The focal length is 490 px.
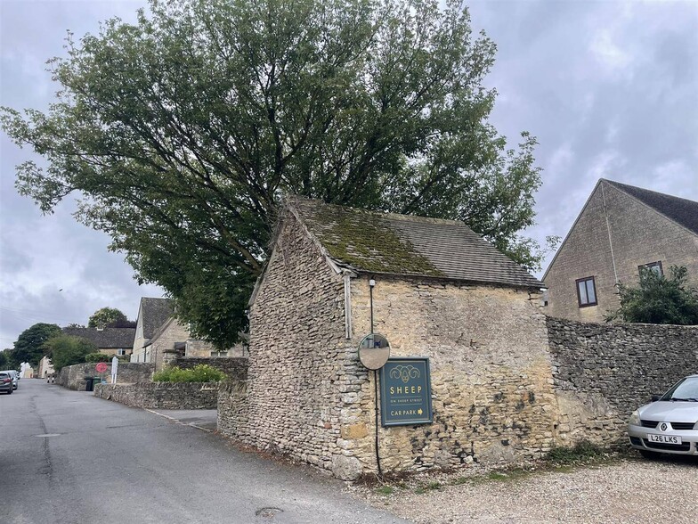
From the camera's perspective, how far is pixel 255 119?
609 inches

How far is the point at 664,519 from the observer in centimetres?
677

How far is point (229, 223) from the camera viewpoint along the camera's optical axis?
1741 centimetres

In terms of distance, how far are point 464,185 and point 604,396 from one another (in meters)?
9.14

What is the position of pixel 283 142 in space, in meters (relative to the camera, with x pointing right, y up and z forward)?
(-2.21, 4.05, 16.52)

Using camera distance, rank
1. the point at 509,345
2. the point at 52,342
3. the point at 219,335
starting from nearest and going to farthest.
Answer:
the point at 509,345
the point at 219,335
the point at 52,342

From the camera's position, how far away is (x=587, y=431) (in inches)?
453

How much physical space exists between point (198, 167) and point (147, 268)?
4321 millimetres

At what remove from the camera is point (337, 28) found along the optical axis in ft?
50.2

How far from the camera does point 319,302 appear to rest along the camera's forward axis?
10.6m

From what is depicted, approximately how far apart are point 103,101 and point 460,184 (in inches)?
481

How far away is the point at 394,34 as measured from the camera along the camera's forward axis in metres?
16.0

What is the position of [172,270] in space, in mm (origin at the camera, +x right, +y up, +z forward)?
(-6025, -288, 16656)

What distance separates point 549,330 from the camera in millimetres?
11648

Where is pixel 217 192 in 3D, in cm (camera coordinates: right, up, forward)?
(-433, 231, 1612)

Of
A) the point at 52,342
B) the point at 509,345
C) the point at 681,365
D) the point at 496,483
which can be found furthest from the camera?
the point at 52,342

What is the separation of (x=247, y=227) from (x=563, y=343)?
10422 mm

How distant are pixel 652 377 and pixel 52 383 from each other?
58943 millimetres

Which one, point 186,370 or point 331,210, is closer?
point 331,210

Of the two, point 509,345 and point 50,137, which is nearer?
point 509,345

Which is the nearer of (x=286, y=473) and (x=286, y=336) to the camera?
(x=286, y=473)

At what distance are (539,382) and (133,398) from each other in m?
21.5

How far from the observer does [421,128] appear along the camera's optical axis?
634 inches
